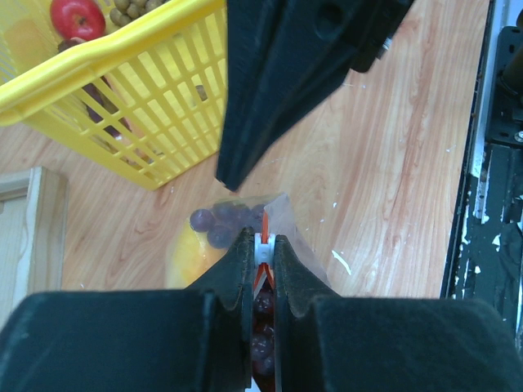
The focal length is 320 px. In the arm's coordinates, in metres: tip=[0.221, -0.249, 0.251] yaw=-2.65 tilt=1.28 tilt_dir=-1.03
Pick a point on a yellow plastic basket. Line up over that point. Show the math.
Yellow plastic basket: at (162, 67)
Spot straight below the gripper: (298, 296)
Offset right in the image ≈ -0.097 m
Offset up in the image ≈ 0.160 m
Image right, in the arm's axes = (cos(yaw), sin(yaw)) = (cos(-2.65), sin(-2.65)) = (-0.882, -0.472)
Image up, in the arm's axes = (-sin(yaw), cos(yaw)) = (0.472, -0.882)
Move = offset right × image right + offset up × image up = -0.097 × (-0.882, -0.472) + 0.160 × (0.472, -0.882) = (0.161, -0.095) m
New position = tip + move = (0.221, -0.249) + (0.161, -0.095) = (0.382, -0.344) m
Length of the move = √(0.161² + (-0.095)²) = 0.187 m
Lined up to begin with (within 0.02 m)? 0.187 ≥ 0.02, so no
